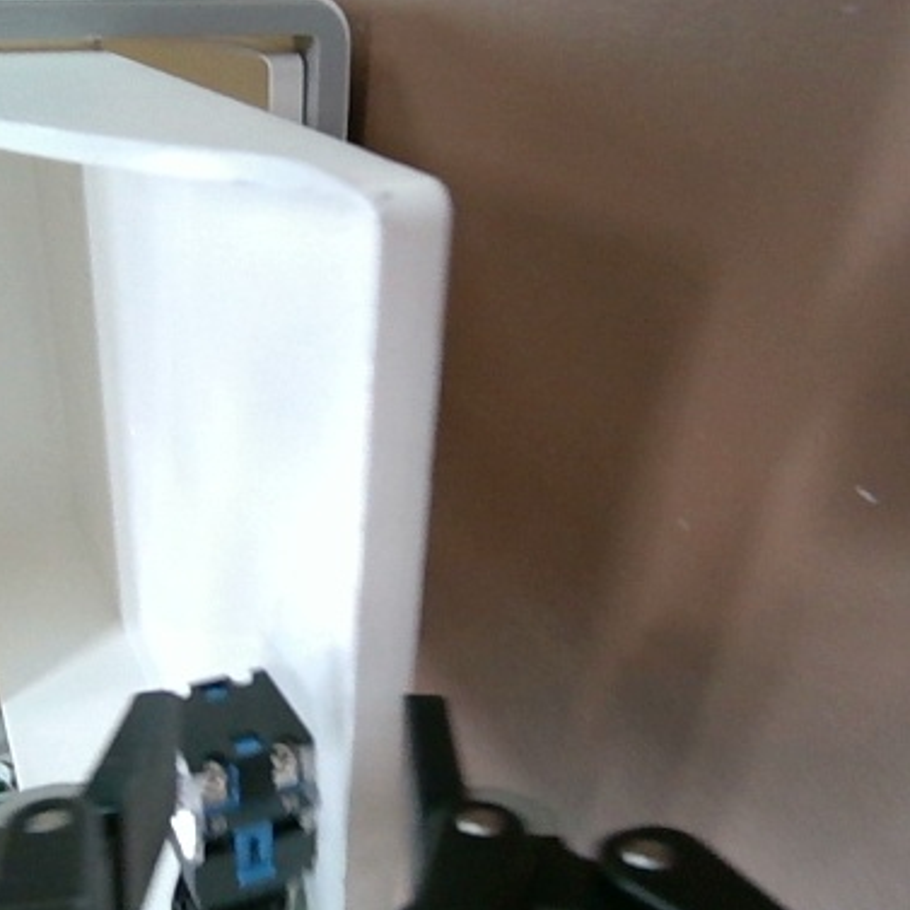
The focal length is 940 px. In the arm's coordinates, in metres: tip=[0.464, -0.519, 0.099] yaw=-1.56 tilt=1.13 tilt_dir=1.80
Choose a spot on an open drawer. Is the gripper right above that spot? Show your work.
Open drawer: at (385, 539)
Going straight down, the gripper lands at: (360, 755)
Error right in the image: about 0.008 m
Error up in the image: about 0.046 m
Image right, in the arm's axes = (cos(yaw), sin(yaw)) = (cos(-1.56), sin(-1.56)) = (0.011, -1.000)
Image up, in the arm's axes = (-sin(yaw), cos(yaw)) = (1.000, 0.011)
Move = error right * image right + error up * image up = 0.008 * (0.011, -1.000) + 0.046 * (1.000, 0.011) = (0.046, -0.007) m
Target = tip + move = (0.464, -0.519) + (0.046, -0.007) = (0.510, -0.526) m
Length of the move = sqrt(0.046^2 + (-0.007)^2) = 0.047 m
Lined up (within 0.02 m)? 0.047 >= 0.02, so no
